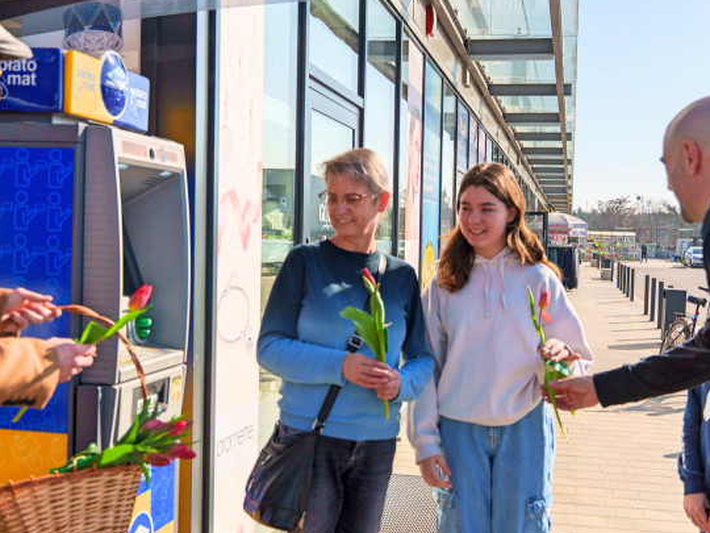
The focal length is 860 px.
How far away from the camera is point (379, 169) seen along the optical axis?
2719mm

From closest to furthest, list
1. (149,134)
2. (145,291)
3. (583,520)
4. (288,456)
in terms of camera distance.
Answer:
(145,291) → (288,456) → (149,134) → (583,520)

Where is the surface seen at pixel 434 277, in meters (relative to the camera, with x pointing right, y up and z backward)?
(0.28, -0.04, -2.99)

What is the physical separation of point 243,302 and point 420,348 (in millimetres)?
1285

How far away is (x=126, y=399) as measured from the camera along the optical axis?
2715 millimetres

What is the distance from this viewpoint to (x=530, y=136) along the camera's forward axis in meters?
21.2

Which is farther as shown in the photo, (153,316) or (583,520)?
(583,520)

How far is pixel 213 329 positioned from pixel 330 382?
1089mm

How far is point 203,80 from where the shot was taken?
11.1 ft

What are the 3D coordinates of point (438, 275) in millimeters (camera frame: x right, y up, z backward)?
(291, -32, -2969)

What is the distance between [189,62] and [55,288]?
1.12 m

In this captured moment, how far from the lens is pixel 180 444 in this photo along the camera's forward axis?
7.50 feet

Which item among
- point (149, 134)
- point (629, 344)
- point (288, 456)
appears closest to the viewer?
point (288, 456)

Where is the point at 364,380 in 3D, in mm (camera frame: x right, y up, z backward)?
(31, -334, -2518)

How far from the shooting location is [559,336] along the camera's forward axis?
2.86m

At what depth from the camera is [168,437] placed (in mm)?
2150

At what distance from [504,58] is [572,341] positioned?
8199 mm

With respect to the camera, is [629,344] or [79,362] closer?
[79,362]

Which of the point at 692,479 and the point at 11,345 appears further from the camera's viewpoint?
the point at 692,479

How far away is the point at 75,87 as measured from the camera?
8.44 ft

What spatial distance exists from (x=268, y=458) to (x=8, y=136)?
1227 millimetres

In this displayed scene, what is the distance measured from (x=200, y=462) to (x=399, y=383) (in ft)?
4.07

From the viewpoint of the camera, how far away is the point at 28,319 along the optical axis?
6.90ft
